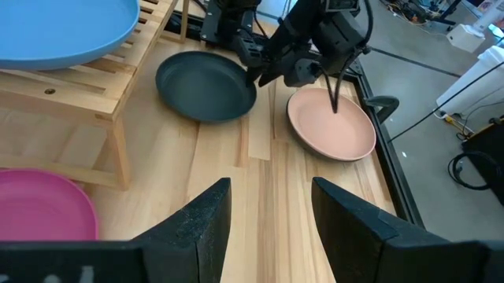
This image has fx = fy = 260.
Compared with the jaws, is the blue plate at x=58, y=32 on the left or the right? -> left
How much farther forward along the gripper's pointing direction is the blue plate at x=58, y=32 than the fingertips, in centimeters? -> roughly 18.7 centimeters
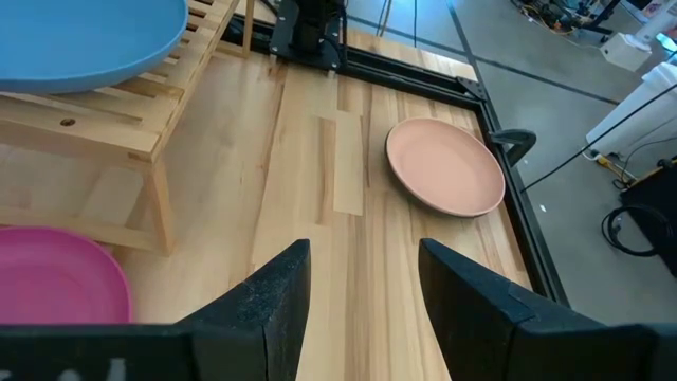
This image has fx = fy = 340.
Compared with the jaws, is the blue plate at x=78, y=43 on the left or the right? -> left
How much farther forward along the gripper's pointing direction is the blue plate than the fingertips, in centimeters? -> roughly 18.7 centimeters
